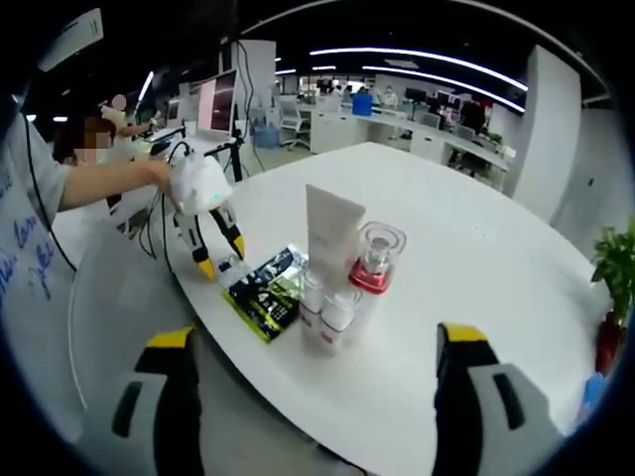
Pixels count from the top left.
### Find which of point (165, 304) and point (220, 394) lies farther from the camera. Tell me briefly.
Point (165, 304), I'd say.

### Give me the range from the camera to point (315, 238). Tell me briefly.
0.197m or so.

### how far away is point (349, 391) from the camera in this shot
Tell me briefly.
That's 0.193m.

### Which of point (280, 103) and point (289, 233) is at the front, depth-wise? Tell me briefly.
It looks like point (289, 233) is nearer.

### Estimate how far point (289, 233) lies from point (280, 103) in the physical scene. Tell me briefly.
approx 3.482m

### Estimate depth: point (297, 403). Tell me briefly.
The camera is 0.181m from point (297, 403).

